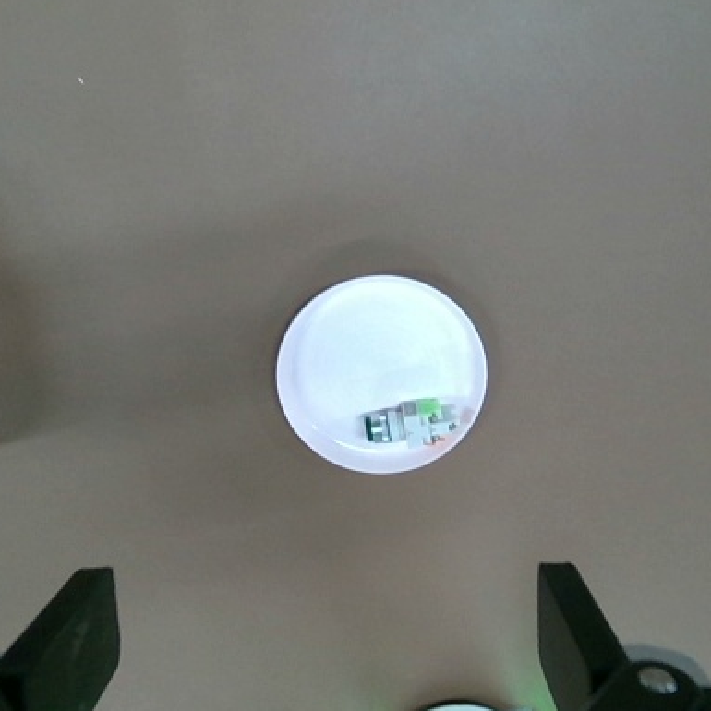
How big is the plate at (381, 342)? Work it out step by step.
Real size ~ 18.4 cm
Edge pixels: (277, 374), (486, 374)
Size in pixels = 486 - 277 = 209 px
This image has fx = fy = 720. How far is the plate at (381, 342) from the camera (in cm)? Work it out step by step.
Depth = focal length * real size / size in pixels = 720 * 18.4 / 209 = 63.4 cm
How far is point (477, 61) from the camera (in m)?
0.57
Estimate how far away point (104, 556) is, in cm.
69.3
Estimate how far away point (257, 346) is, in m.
0.64
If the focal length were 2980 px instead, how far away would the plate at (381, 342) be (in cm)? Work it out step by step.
Depth = focal length * real size / size in pixels = 2980 * 18.4 / 209 = 262.4 cm
